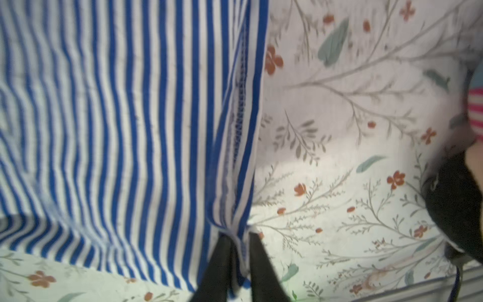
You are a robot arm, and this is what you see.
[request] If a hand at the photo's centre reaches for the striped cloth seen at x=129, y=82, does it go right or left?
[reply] left
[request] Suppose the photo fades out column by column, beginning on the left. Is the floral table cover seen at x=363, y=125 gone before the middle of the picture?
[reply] no
